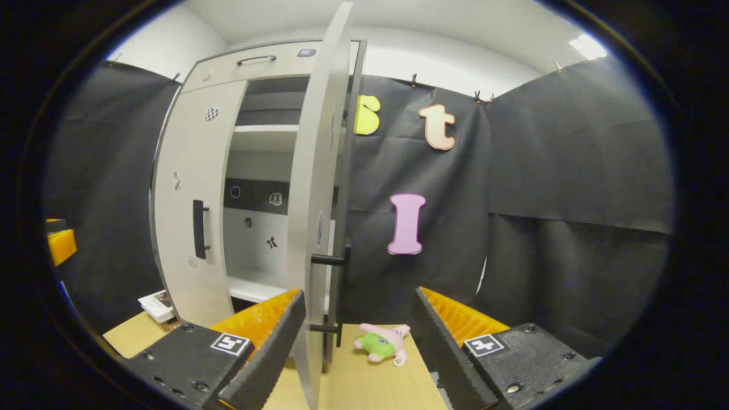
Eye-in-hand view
Operator: I want to know how far point column 531, row 157 is from point column 325, row 109. Answer in m. A rough figure will do.
Robot: About 0.97 m.
Operator: From the camera, how far is point column 273, row 275 (m)? A rough figure will do.
Robot: 0.71 m or so.
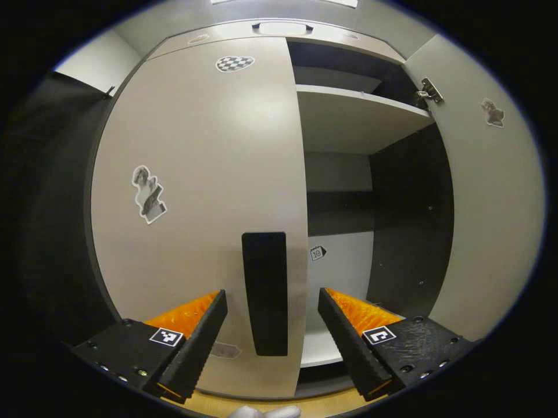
Operator: I want to know how far point column 207, row 90 is from point column 419, row 177. Answer in m. A rough figure will do.
Robot: About 0.35 m.
Operator: From the camera, how far is point column 207, row 90 (m)? A rough figure will do.
Robot: 0.15 m or so.
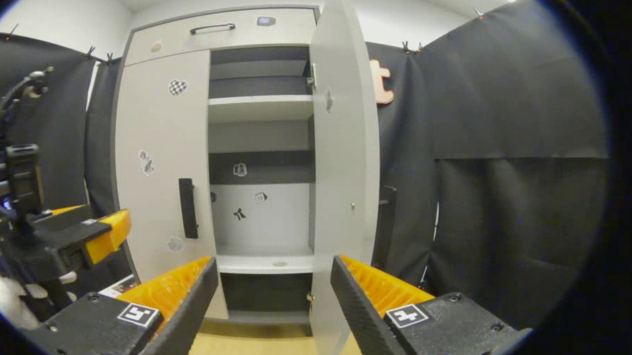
Operator: I want to know how far point column 148, row 191 is from point column 291, row 84. Answer in m. A rough figure will do.
Robot: About 0.59 m.
Operator: From the camera, how far is point column 291, row 84 (m)? A rough figure will do.
Robot: 0.71 m or so.
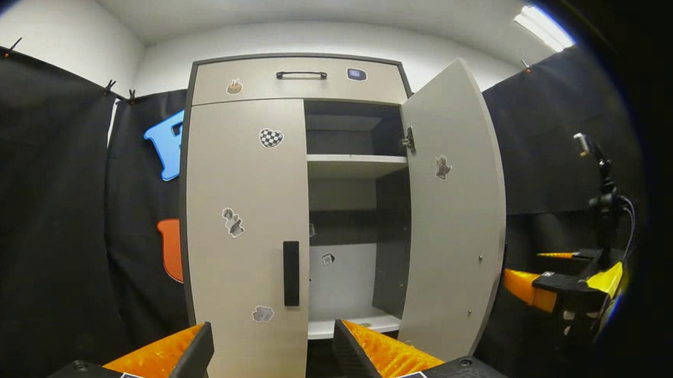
Operator: I want to know how far point column 488, row 246 is from point column 77, row 195. Answer in m. A rough figure will do.
Robot: About 1.14 m.
Operator: From the camera, how far is point column 329, row 102 (m)? A rough figure will do.
Robot: 0.53 m or so.
